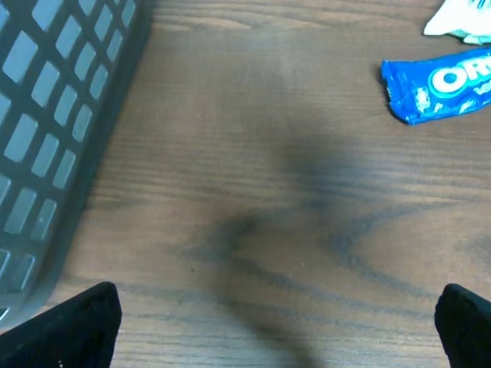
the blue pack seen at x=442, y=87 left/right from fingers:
5 inches right
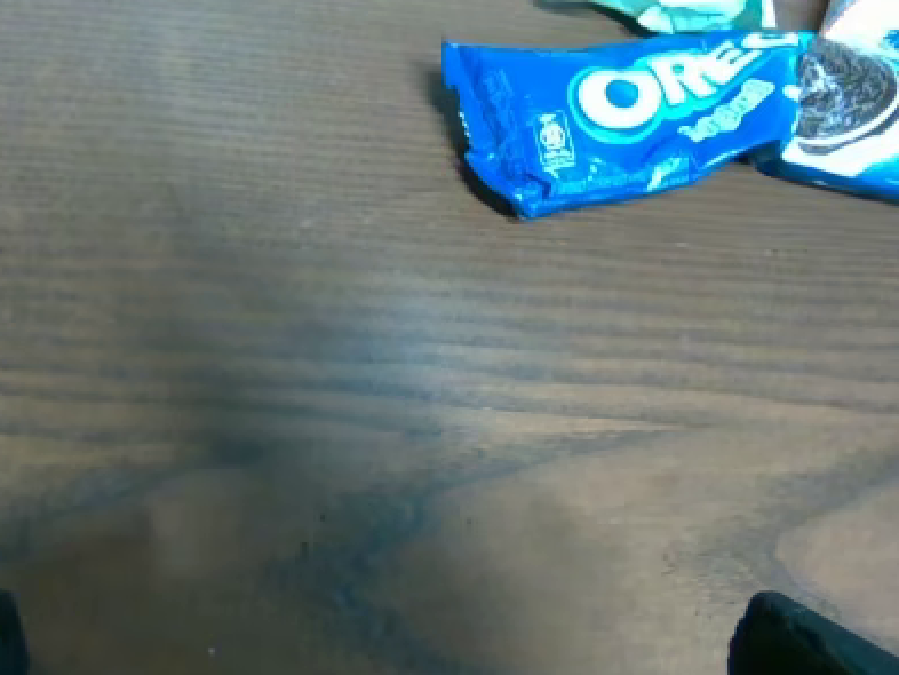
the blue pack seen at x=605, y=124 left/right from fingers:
3 inches right
